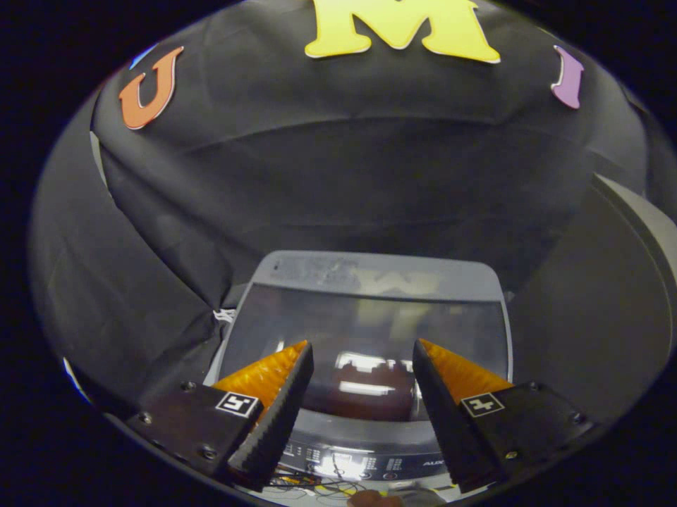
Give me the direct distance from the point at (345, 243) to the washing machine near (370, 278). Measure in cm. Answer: That's roughly 41.5 cm.
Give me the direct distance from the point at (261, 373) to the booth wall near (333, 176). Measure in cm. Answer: That's roughly 47.9 cm.
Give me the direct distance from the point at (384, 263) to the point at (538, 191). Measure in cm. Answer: That's roughly 53.0 cm.
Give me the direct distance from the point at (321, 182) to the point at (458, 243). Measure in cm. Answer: That's roughly 44.8 cm.
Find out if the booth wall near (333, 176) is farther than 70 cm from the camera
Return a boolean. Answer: False
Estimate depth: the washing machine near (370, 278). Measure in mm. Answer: 268 mm or so.
